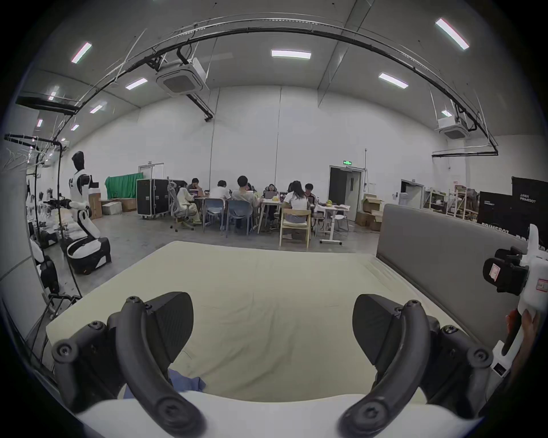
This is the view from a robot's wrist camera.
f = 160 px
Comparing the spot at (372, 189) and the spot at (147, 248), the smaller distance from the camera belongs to the spot at (147, 248).
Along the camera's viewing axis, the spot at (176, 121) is 18 feet out.
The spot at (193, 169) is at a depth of 19 feet.
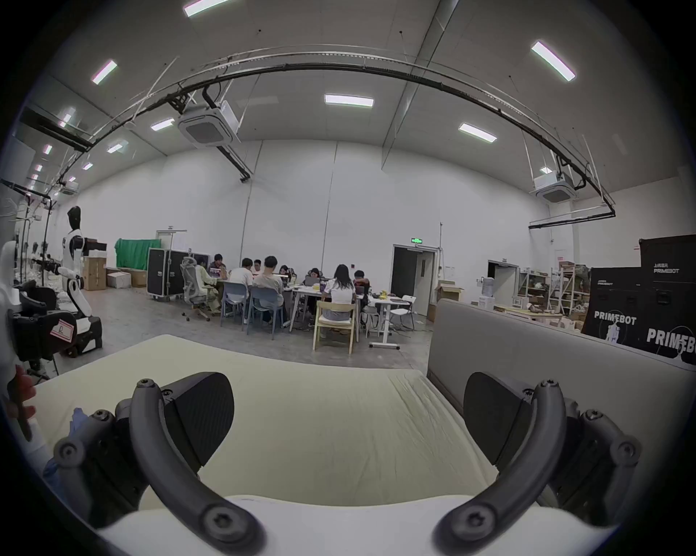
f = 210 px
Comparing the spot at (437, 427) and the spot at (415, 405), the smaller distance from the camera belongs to the spot at (437, 427).
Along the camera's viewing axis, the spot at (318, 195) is 20 feet out.
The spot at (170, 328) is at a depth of 8 feet.
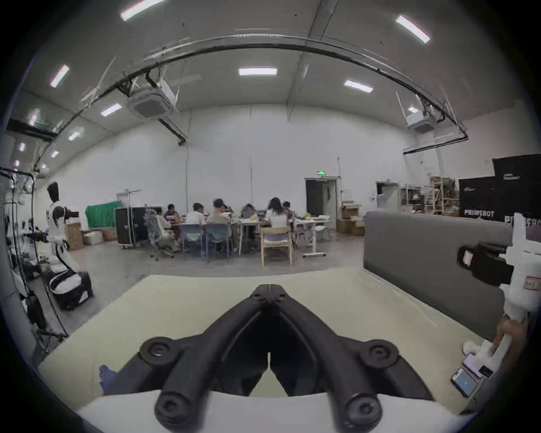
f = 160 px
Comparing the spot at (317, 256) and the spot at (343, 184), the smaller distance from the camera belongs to the spot at (317, 256).
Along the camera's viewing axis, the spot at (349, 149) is 21 feet out.
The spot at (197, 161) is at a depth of 19 feet.
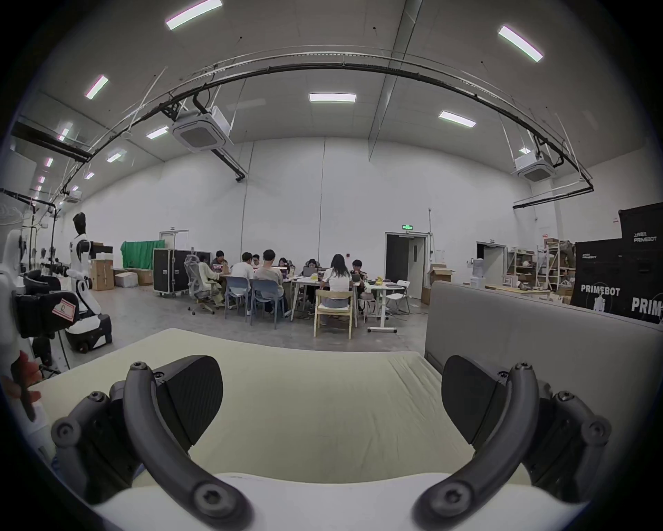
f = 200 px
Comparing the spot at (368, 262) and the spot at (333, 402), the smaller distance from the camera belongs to the spot at (333, 402).
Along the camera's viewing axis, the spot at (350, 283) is 10 feet out.
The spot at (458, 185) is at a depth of 20 feet.
